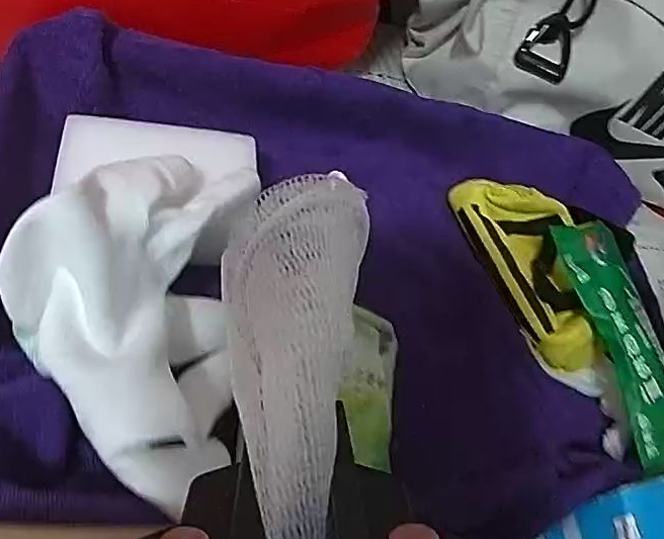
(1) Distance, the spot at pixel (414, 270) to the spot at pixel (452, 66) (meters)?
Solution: Straight line: 0.135 m.
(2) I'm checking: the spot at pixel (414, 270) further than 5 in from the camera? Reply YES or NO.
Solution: YES
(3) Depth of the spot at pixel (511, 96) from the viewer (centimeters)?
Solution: The camera is 33.8 cm from the spot at pixel (511, 96).
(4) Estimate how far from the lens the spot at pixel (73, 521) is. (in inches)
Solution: The camera is 5.8 in from the spot at pixel (73, 521).
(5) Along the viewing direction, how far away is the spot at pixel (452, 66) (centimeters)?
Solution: The spot at pixel (452, 66) sits about 34.7 cm away.
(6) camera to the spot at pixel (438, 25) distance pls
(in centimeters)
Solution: Close to 35.0 cm.
